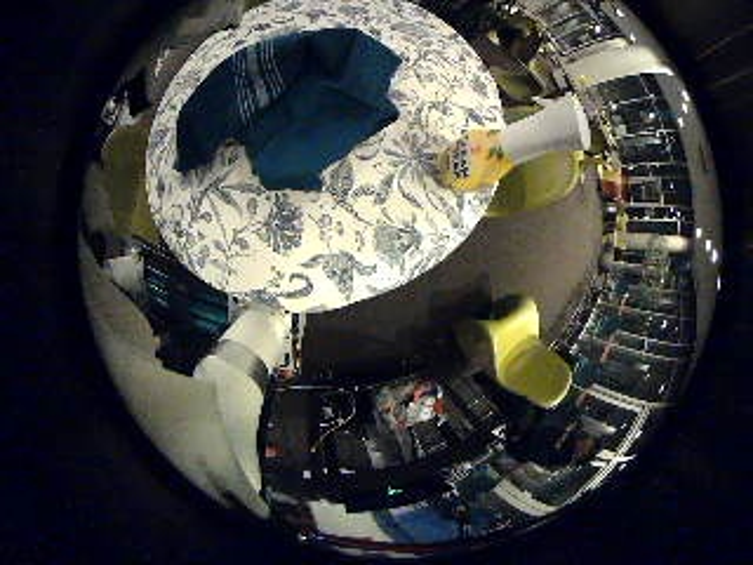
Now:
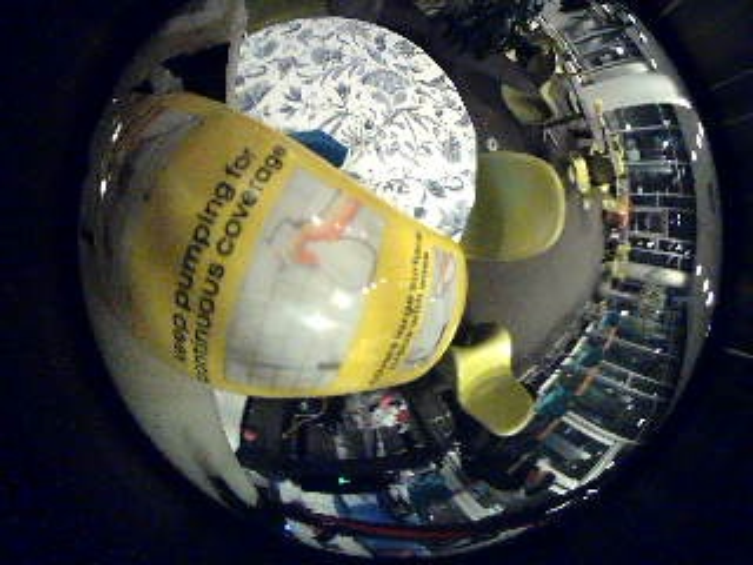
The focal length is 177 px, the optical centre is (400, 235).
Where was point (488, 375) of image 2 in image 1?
[522, 346]
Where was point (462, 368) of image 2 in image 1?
[496, 342]
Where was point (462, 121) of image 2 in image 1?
[481, 67]
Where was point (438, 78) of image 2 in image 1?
[454, 36]
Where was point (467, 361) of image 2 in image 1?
[499, 334]
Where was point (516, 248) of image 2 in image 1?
[542, 195]
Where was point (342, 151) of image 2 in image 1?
[397, 57]
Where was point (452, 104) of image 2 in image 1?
[470, 54]
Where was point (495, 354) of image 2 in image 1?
[525, 323]
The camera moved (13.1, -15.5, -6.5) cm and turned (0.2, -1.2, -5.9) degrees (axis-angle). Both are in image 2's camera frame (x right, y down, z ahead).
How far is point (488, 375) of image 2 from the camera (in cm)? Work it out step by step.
In image 1: (522, 346)
Lens distortion: too large to triangulate
Depth by eye ≈ 94.6 cm
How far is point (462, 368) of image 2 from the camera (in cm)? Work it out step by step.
In image 1: (496, 342)
Lens distortion: too large to triangulate
Depth by eye ≈ 94.2 cm
